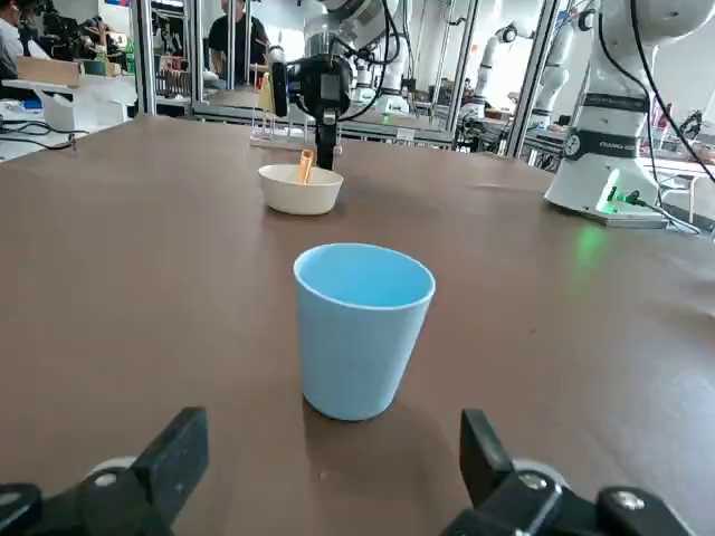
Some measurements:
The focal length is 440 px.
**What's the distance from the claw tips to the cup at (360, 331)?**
57 mm

